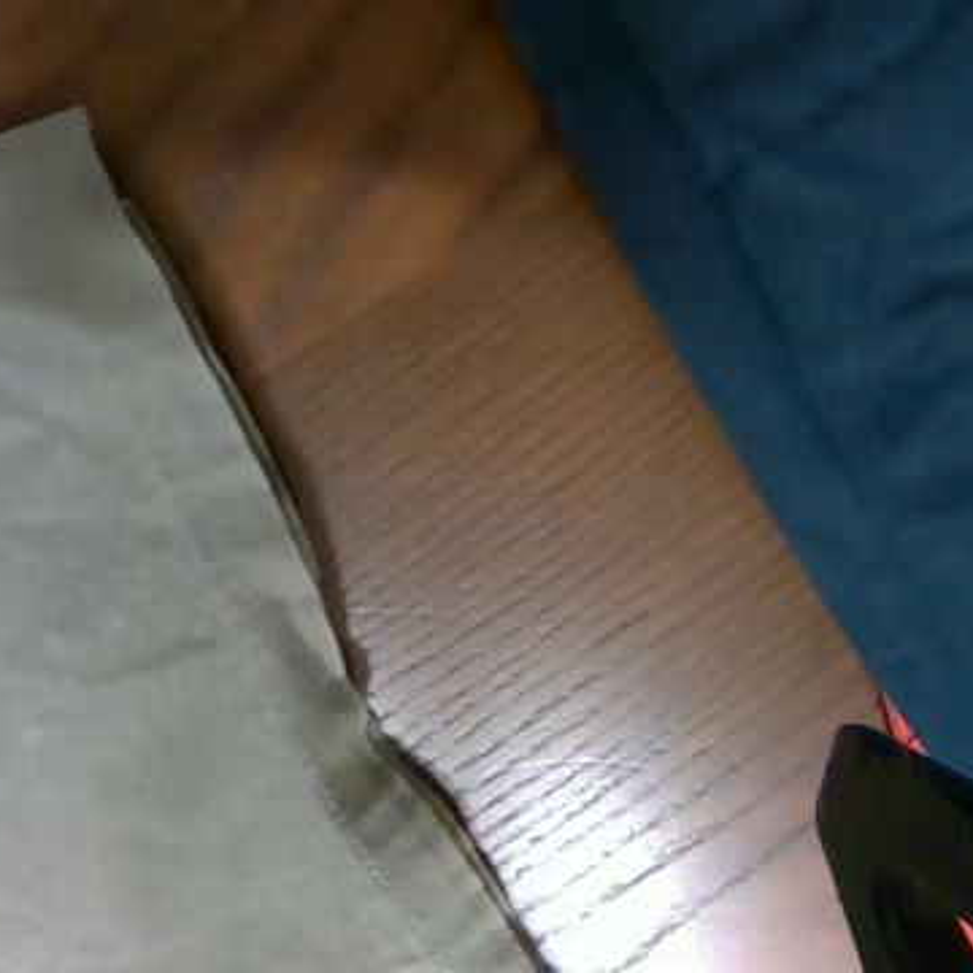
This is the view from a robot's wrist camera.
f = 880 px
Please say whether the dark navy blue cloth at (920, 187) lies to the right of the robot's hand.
yes
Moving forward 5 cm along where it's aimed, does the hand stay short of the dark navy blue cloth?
yes
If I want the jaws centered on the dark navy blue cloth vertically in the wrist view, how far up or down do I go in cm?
5.4 cm up
